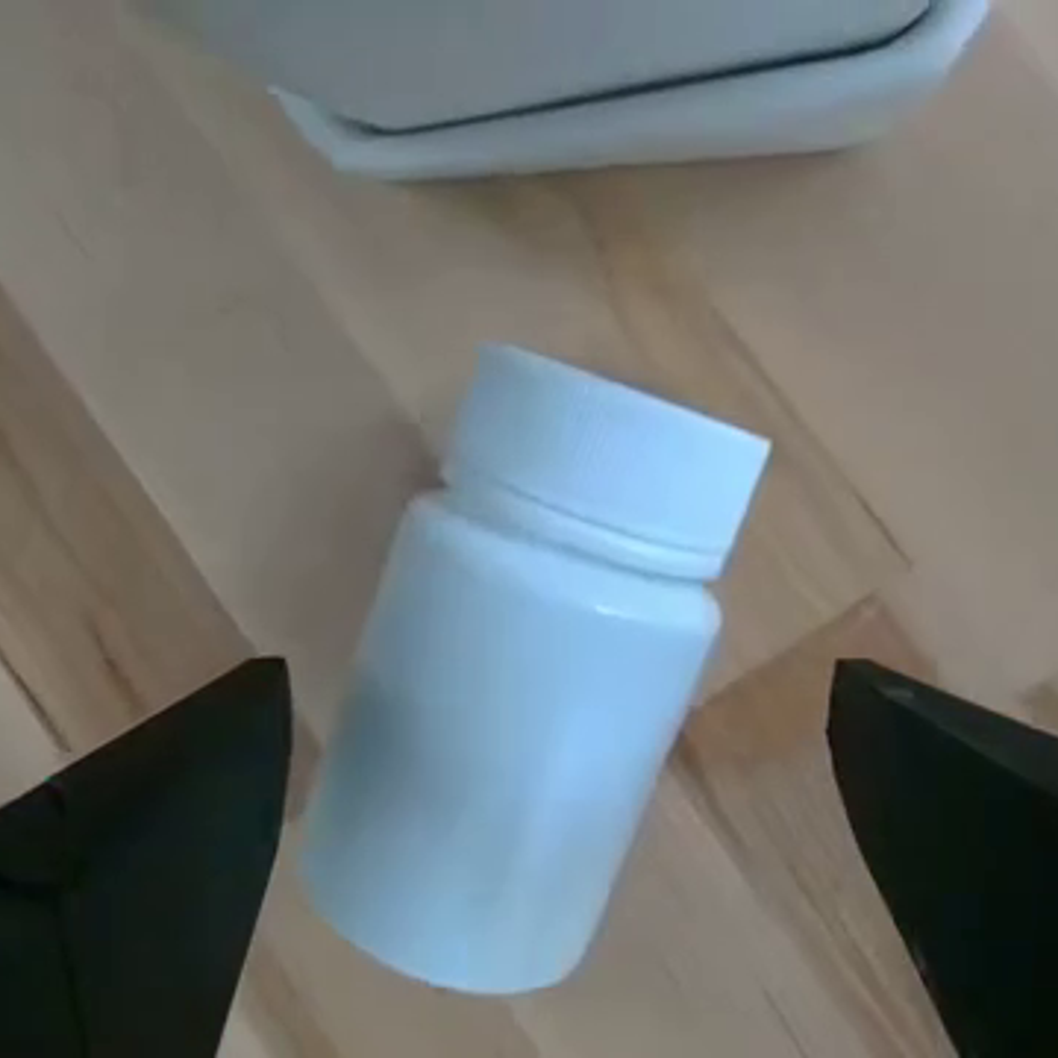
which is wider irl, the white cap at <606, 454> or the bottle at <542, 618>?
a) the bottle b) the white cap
a
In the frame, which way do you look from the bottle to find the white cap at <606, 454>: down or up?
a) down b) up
b
